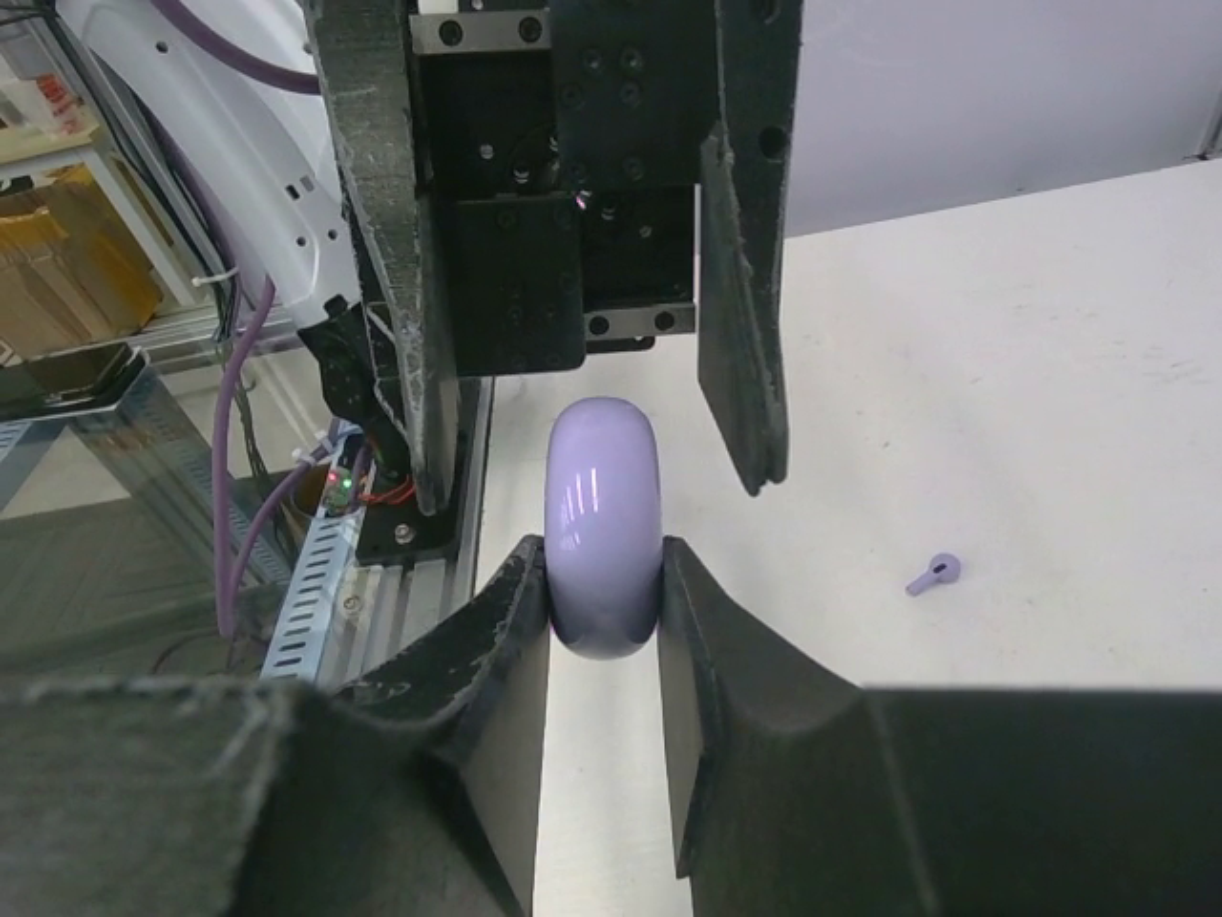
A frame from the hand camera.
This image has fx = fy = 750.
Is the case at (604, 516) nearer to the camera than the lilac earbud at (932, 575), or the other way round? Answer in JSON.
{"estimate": "case"}
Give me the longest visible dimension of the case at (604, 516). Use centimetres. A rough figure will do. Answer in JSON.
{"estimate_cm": 5}
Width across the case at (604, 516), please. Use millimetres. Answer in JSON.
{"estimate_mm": 19}
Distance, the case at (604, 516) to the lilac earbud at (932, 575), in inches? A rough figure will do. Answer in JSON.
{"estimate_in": 13}
